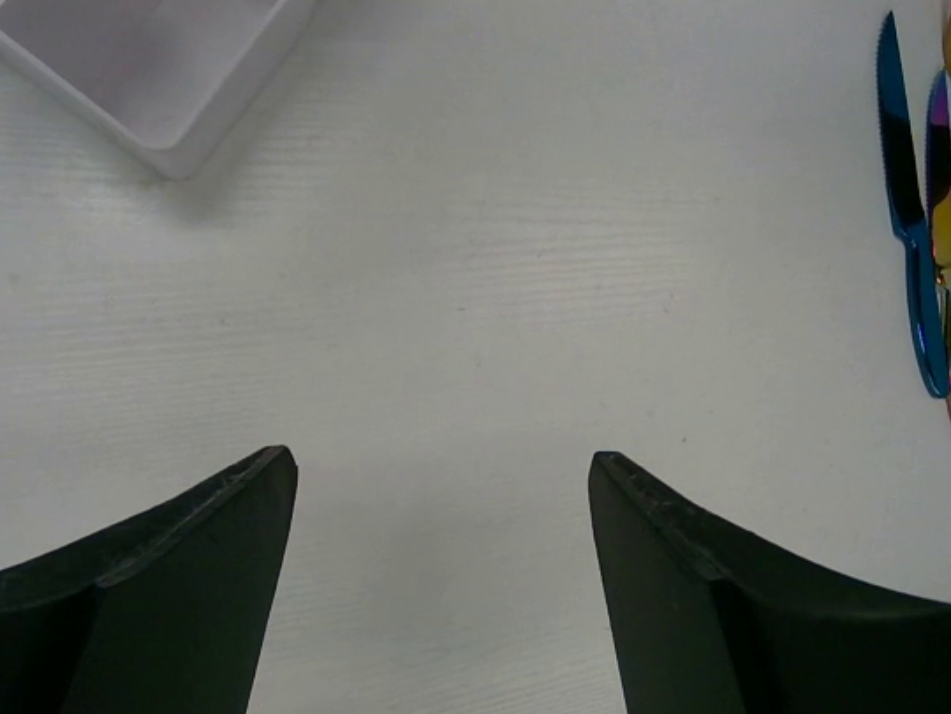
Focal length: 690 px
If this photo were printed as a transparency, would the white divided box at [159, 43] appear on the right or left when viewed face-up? Left.
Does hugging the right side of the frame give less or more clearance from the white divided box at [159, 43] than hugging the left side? More.
